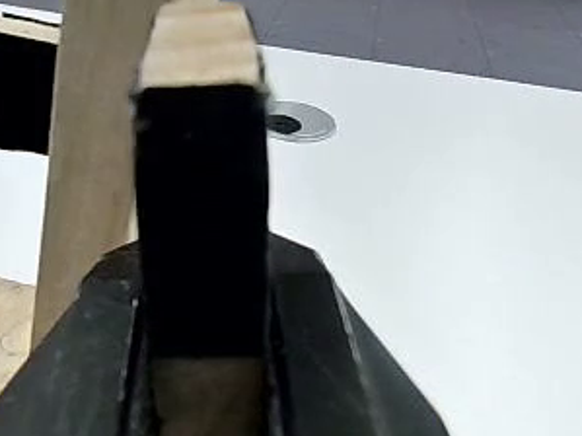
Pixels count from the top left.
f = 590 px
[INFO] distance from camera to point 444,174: 41.2 centimeters
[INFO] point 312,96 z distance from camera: 48.6 centimeters
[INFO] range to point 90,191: 10.5 centimeters
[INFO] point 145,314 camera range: 6.5 centimeters
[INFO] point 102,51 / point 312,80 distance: 42.5 centimeters
